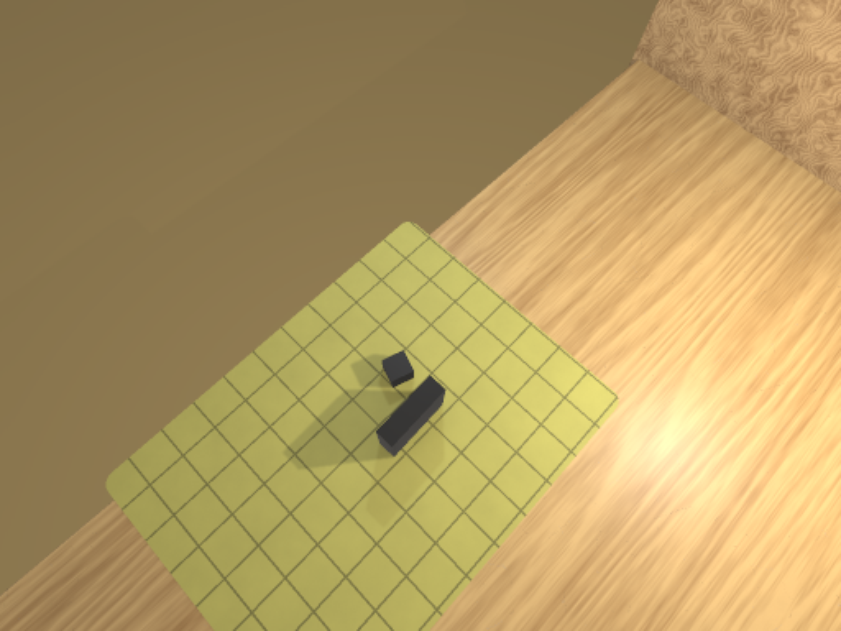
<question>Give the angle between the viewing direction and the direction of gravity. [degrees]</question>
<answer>23</answer>
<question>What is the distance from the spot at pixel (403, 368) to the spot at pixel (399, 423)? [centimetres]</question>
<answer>9</answer>
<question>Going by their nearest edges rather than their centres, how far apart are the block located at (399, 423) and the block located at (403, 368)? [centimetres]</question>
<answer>3</answer>
